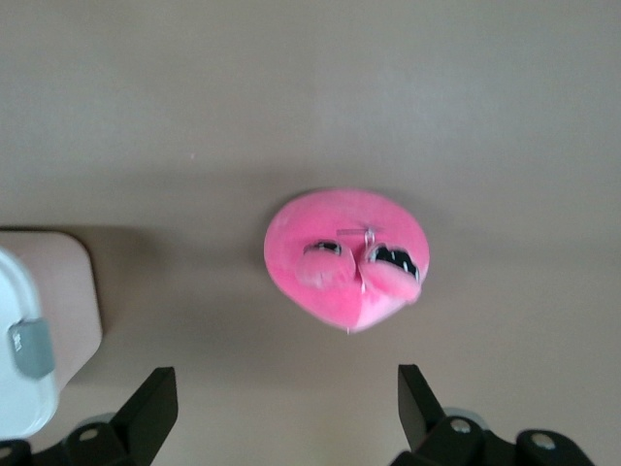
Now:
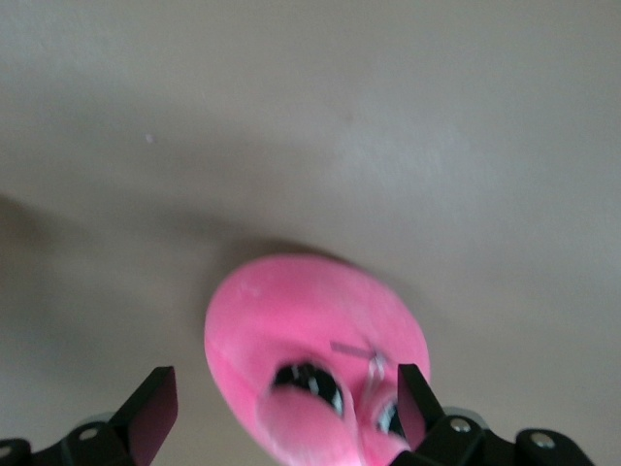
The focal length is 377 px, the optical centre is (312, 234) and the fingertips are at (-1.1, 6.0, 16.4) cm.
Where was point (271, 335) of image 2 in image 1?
[298, 239]
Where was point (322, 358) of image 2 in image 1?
[331, 239]
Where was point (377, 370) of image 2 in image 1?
[370, 237]
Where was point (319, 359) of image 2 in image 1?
[329, 240]
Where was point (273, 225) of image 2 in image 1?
[290, 185]
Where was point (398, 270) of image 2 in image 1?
[388, 184]
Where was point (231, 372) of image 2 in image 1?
[283, 271]
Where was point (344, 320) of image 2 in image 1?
[343, 216]
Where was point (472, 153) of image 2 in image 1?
[410, 81]
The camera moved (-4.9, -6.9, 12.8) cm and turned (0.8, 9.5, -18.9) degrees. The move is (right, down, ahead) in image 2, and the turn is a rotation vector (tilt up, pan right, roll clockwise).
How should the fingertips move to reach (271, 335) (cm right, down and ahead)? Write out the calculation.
In image 1: (298, 239)
Lens distortion: small
Corrected for the turn = (298, 239) rotated by (-0.8, -9.5, 18.9) degrees = (234, 229)
Parallax in y = 229 - 335 = -106 px
Pixels from centre = 229 - 234 = -5 px
Depth = (focal length * move down - pixels from centre * move ahead) / parallax = (377 * (-6.9) - (-5) * 12.8) / (-106) = (-2601.3 - (-64)) / (-106) = -2537.3 / (-106) = 23.9 cm
Right of the camera = (x - centre x) * depth / focal length = (271 - 312) * 23.9 / 377 = -2.6 cm
Down from the camera = (y - centre y) * depth / focal length = (335 - 234) * 23.9 / 377 = 6.4 cm
Offset = (right, down, depth) - fingertips = (-2.6, 6.4, 23.9) - (-1.1, 6.0, 16.4) = (-1.5, 0.4, 7.5) cm
Between the fingers? no
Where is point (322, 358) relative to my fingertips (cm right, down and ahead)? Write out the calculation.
In image 1: (331, 239)
Lens distortion: small
Corrected for the turn = (331, 239) rotated by (-0.8, -9.5, 18.9) degrees = (266, 240)
Parallax in y = 240 - 358 = -118 px
Pixels from centre = 240 - 234 = 6 px
Depth = (focal length * move down - pixels from centre * move ahead) / parallax = (377 * (-6.9) - 6 * 12.8) / (-118) = (-2601.3 - 76.8) / (-118) = -2678.1 / (-118) = 22.7 cm
Right of the camera = (x - centre x) * depth / focal length = (322 - 312) * 22.7 / 377 = 0.6 cm
Down from the camera = (y - centre y) * depth / focal length = (358 - 234) * 22.7 / 377 = 7.5 cm
Offset = (right, down, depth) - fingertips = (0.6, 7.5, 22.7) - (-1.1, 6.0, 16.4) = (1.7, 1.5, 6.3) cm
Between the fingers? no
